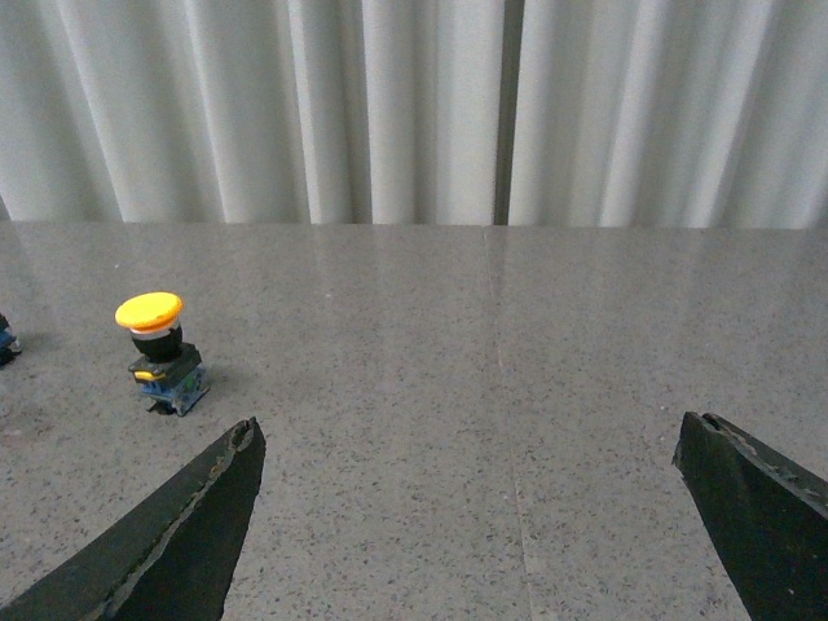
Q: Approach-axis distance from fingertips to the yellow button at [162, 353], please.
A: 7.5 inches
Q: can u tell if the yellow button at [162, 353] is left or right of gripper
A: Left
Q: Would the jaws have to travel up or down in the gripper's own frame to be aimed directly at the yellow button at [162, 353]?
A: Down
